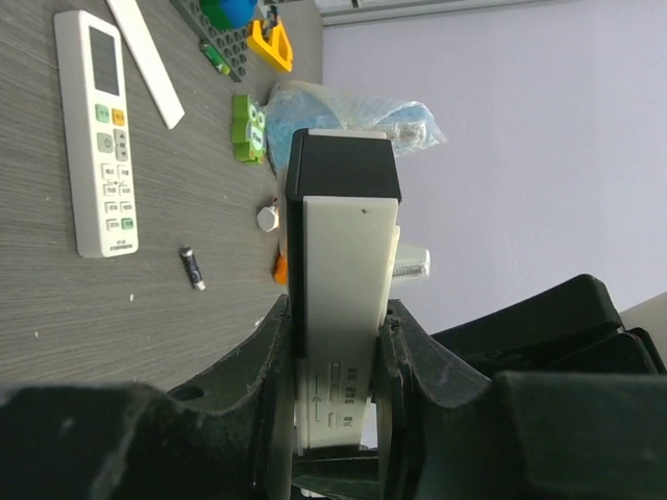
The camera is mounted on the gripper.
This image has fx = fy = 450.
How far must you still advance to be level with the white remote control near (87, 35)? 19.0cm
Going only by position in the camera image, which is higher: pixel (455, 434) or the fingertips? the fingertips
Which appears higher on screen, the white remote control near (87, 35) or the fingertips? the white remote control near (87, 35)
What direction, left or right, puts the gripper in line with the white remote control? left
